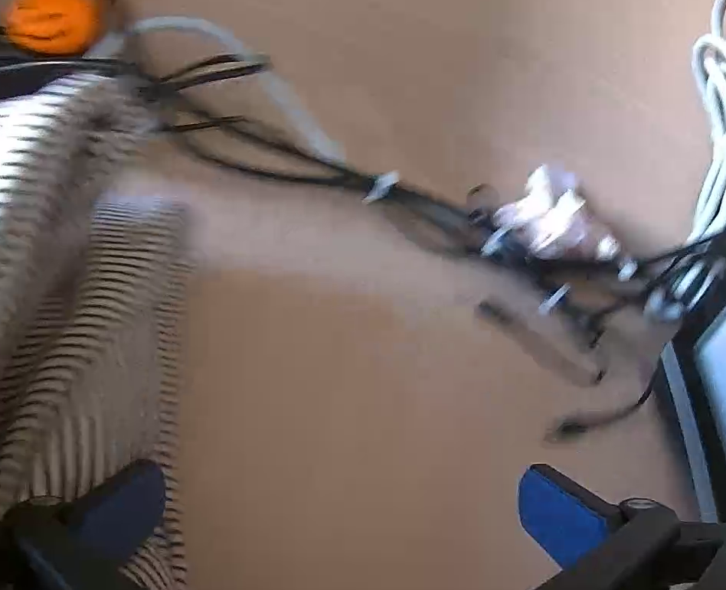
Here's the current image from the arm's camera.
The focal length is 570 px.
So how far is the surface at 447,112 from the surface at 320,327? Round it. The segment joining the surface at 447,112 and the surface at 320,327 has a length of 0.17 m.
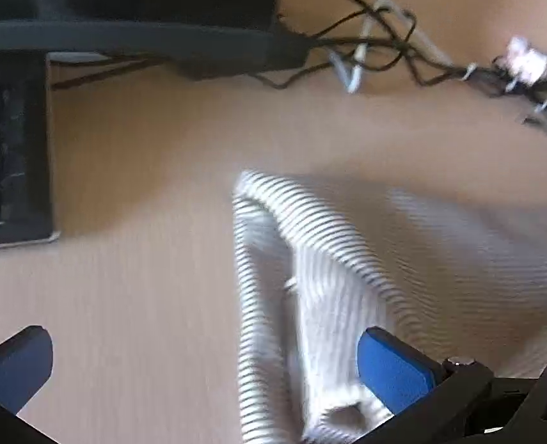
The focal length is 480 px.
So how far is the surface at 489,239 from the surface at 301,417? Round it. The segment joining the surface at 489,239 and the surface at 301,417 has a length of 0.16 m.
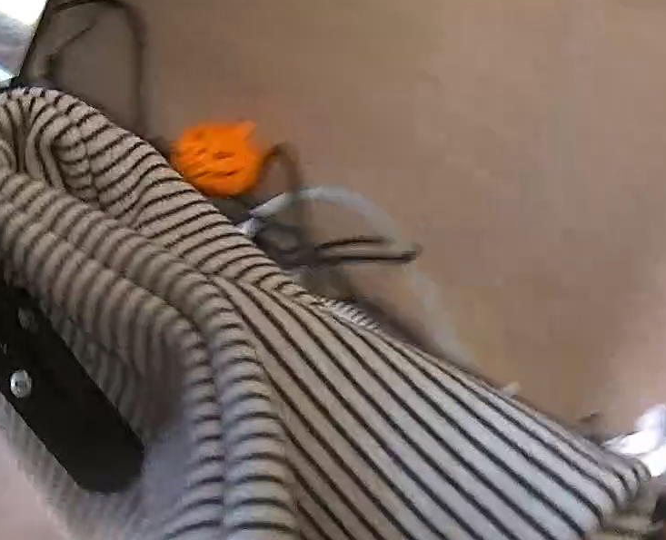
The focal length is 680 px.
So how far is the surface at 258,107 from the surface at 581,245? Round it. The segment joining the surface at 258,107 and the surface at 581,245 has a length of 0.24 m.
